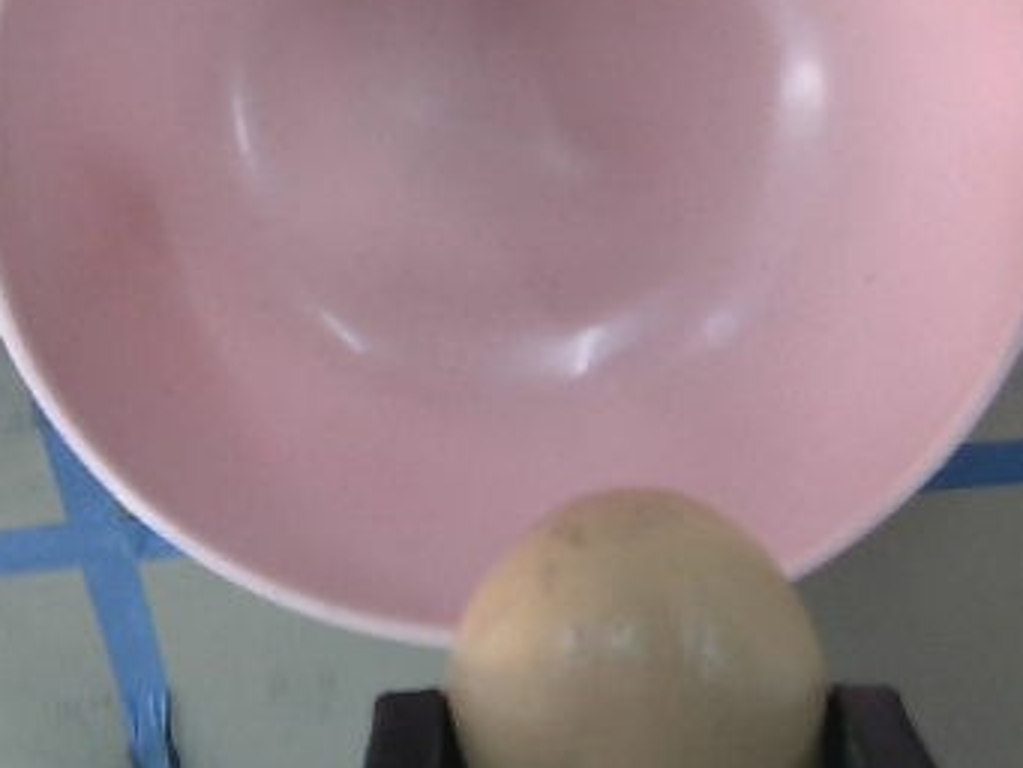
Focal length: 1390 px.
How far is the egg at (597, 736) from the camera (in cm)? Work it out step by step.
True span ≈ 3.8 cm
Edge pixels: (460, 736), (820, 736)
Span in the image = 820 - 460 = 360 px
Depth = focal length · true span / span in the image = 1390 · 3.8 / 360 = 14.7 cm
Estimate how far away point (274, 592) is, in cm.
20.6
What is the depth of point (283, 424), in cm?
22.0
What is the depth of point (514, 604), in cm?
14.9
